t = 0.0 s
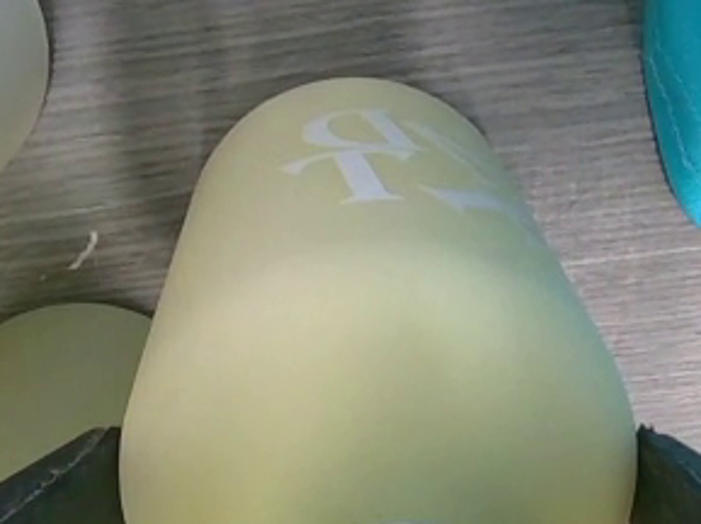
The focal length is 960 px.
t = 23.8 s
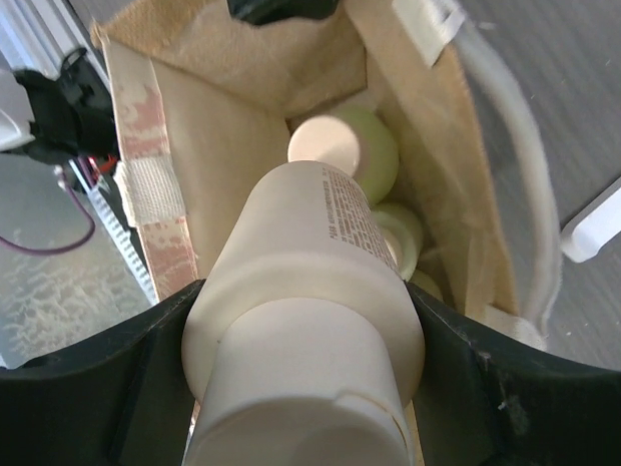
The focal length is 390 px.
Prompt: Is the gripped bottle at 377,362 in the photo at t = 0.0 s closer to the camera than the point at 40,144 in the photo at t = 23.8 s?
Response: yep

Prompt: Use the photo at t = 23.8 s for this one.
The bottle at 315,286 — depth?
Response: 0.096 m

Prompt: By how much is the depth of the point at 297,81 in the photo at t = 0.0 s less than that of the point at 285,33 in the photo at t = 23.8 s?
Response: 0.042 m

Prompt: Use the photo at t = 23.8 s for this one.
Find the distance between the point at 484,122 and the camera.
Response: 0.386 m

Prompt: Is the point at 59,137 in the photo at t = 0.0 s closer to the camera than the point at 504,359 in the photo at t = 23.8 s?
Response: nope

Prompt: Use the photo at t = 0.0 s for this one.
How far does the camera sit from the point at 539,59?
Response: 0.222 m

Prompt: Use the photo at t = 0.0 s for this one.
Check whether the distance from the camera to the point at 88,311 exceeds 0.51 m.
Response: nope

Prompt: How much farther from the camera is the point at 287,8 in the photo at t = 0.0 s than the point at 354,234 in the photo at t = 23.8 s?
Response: 0.097 m

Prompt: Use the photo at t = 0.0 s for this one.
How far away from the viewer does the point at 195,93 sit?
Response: 0.222 m

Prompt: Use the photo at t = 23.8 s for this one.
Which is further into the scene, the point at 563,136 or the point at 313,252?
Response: the point at 563,136

